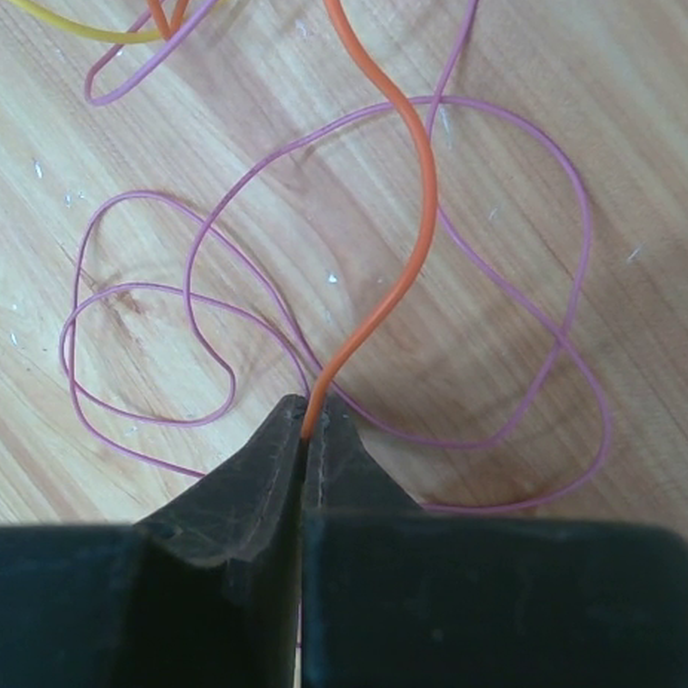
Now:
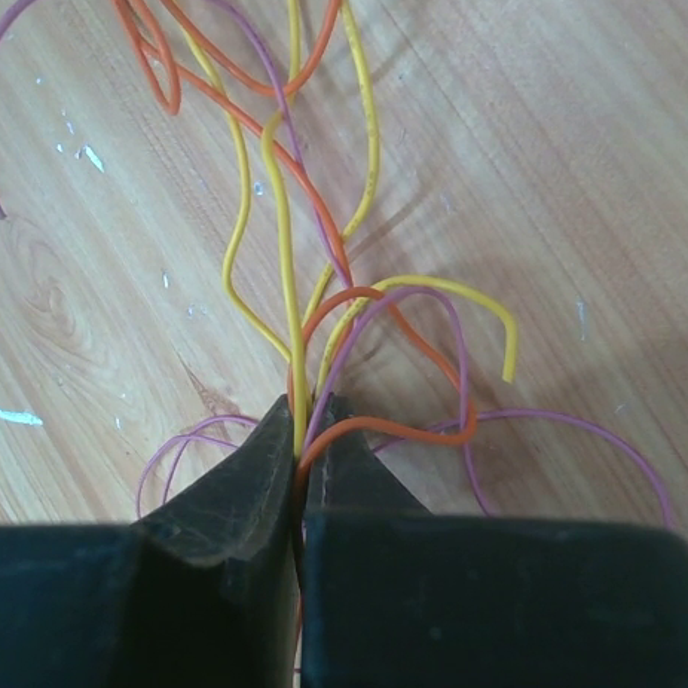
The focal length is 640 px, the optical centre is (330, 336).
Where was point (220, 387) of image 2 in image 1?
[109, 275]
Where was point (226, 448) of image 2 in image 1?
[125, 340]
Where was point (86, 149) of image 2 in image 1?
out of view
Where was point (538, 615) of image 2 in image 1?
on the gripper
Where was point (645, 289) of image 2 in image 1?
[500, 83]
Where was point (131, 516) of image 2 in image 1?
[42, 437]
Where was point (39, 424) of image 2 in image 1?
out of view
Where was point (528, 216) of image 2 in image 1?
[381, 26]
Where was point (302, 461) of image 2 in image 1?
on the gripper
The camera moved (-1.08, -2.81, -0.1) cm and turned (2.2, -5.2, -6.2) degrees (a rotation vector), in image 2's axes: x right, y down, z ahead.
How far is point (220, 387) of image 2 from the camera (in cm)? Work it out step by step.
Match in image 1: (109, 275)
Lens distortion: small
Without the rotation = (109, 275) rotated by (-2.2, 5.2, 6.2) degrees = (179, 281)
Shift in y = 281 - 387 = -106 px
Pixels from centre = 281 - 336 = -55 px
Depth = (focal length * move down - pixels from centre * move ahead) / shift = (640 * (-2.81) - (-55) * (-0.1)) / (-106) = (-1798.4 - 5.5) / (-106) = -1803.9 / (-106) = 17.0 cm
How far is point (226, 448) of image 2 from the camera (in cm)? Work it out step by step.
Match in image 1: (125, 340)
Lens distortion: small
Without the rotation = (125, 340) rotated by (-2.2, 5.2, 6.2) degrees = (187, 346)
Shift in y = 346 - 448 = -102 px
Pixels from centre = 346 - 336 = 10 px
Depth = (focal length * move down - pixels from centre * move ahead) / shift = (640 * (-2.81) - 10 * (-0.1)) / (-102) = (-1798.4 - (-1)) / (-102) = -1797.4 / (-102) = 17.6 cm
